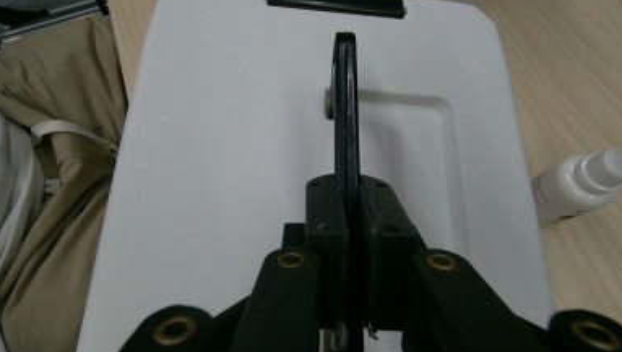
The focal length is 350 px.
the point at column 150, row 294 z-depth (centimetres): 13.0
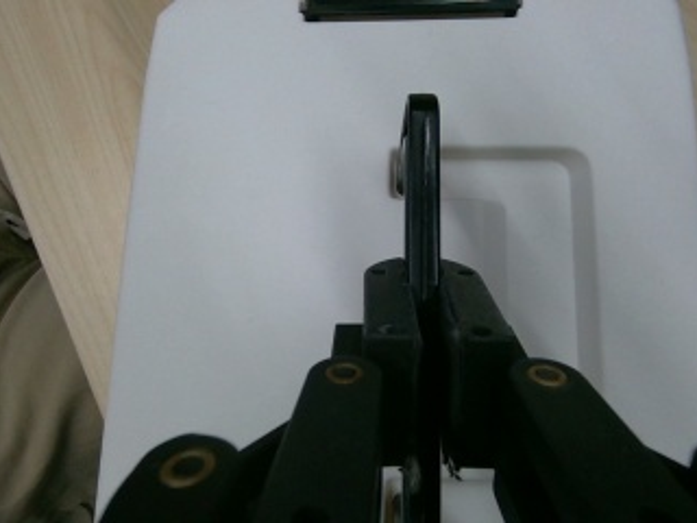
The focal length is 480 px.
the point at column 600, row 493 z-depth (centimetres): 4.8
